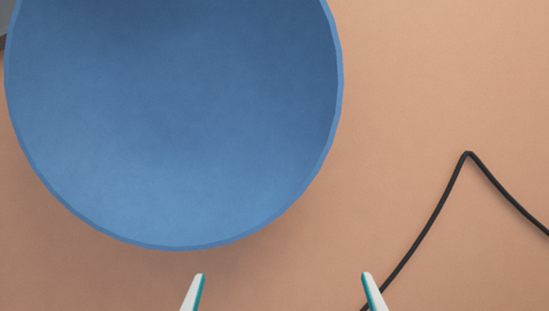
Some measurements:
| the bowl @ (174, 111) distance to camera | 0.194 m. |
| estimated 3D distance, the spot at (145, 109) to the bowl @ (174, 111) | 0.020 m. |
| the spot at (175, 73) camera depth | 0.192 m. |
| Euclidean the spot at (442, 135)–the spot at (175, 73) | 0.180 m. |
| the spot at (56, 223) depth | 0.212 m. |
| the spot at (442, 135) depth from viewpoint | 0.191 m. |
